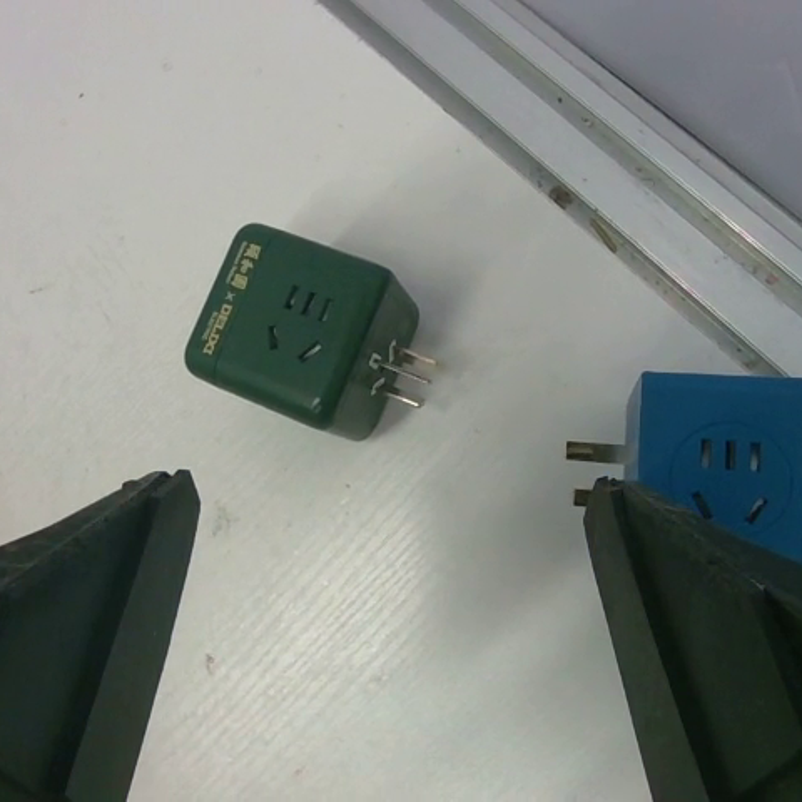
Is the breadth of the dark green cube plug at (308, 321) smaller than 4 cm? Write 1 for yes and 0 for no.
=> 0
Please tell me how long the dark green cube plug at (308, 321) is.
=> 8.6 cm
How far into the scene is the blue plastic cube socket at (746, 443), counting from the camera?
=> 19.6 cm
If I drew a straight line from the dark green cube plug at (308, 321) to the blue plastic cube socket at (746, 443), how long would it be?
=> 13.4 cm
